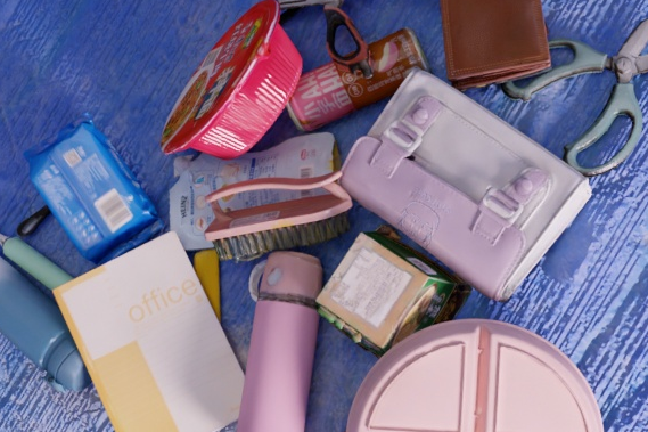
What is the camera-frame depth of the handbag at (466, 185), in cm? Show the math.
Opposite edges: (376, 119), (550, 247)
True size across the view ≈ 20.6 cm
Size in the image = sqrt((550 - 376)^2 + (247 - 119)^2) = 216 px
Focal length ≈ 1040 px
Distance from the camera = focal length * true size / size in the image = 1040 * 20.6 / 216 = 99.2 cm
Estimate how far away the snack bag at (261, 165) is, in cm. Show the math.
Opposite edges: (168, 199), (340, 167)
True size across the view ≈ 18.4 cm
Size in the image = sqrt((340 - 168)^2 + (199 - 167)^2) = 175 px
Distance from the camera = focal length * true size / size in the image = 1040 * 18.4 / 175 = 109.3 cm
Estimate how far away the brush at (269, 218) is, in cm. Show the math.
Opposite edges: (204, 232), (350, 197)
True size across the view ≈ 14.8 cm
Size in the image = sqrt((350 - 204)^2 + (232 - 197)^2) = 150 px
Distance from the camera = focal length * true size / size in the image = 1040 * 14.8 / 150 = 102.6 cm
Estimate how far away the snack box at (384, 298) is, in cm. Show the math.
Opposite edges: (352, 243), (453, 318)
True size across the view ≈ 11.9 cm
Size in the image = sqrt((453 - 352)^2 + (318 - 243)^2) = 126 px
Distance from the camera = focal length * true size / size in the image = 1040 * 11.9 / 126 = 98.2 cm
